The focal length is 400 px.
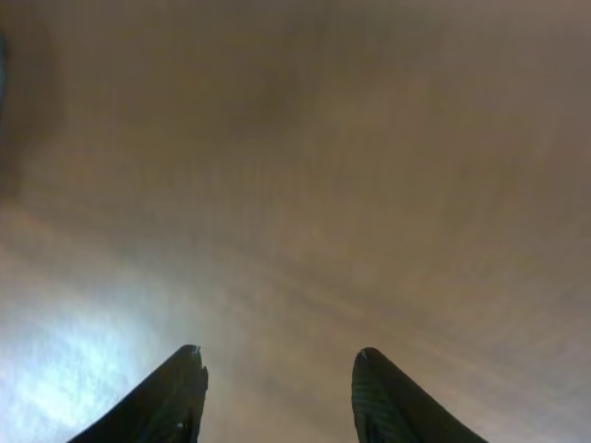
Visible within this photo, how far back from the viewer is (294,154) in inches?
12.75

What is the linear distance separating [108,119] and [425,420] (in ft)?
1.370

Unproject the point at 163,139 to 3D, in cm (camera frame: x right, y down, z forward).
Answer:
(-12.5, -7.7, 37.0)

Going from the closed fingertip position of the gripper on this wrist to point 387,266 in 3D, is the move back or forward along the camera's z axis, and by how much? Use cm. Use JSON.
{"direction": "forward", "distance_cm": 19.5}

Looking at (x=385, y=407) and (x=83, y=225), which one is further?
(x=83, y=225)

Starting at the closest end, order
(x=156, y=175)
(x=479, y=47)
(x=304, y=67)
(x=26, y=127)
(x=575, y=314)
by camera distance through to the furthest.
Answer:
(x=575, y=314), (x=479, y=47), (x=304, y=67), (x=156, y=175), (x=26, y=127)

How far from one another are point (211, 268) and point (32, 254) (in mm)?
220

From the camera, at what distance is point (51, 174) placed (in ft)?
1.360

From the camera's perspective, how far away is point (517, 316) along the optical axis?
0.850ft

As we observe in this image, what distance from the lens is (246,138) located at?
341 mm

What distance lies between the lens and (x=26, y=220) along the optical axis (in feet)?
1.371

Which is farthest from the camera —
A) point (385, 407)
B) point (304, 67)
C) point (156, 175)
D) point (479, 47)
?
point (156, 175)

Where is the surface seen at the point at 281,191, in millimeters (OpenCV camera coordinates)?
(-12, -24, 324)

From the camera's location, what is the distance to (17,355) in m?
0.398

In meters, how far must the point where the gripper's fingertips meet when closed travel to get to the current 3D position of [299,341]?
0.216

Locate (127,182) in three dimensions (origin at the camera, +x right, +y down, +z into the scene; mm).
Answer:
(-162, -37, 378)

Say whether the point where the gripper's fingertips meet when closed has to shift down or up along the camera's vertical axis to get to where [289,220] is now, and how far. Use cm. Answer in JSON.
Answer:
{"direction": "up", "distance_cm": 3.5}

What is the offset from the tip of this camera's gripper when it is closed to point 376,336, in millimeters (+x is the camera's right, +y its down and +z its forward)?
(61, 47, 191)

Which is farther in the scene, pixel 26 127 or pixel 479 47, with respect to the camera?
pixel 26 127

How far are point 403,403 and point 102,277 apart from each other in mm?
368

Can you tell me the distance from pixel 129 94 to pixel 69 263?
181 mm

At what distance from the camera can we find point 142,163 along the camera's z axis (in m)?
0.375

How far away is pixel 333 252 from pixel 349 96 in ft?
0.403

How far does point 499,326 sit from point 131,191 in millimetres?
325

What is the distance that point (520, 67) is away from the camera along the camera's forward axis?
278 millimetres

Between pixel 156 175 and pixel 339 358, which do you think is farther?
pixel 156 175

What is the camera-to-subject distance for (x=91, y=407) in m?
0.358
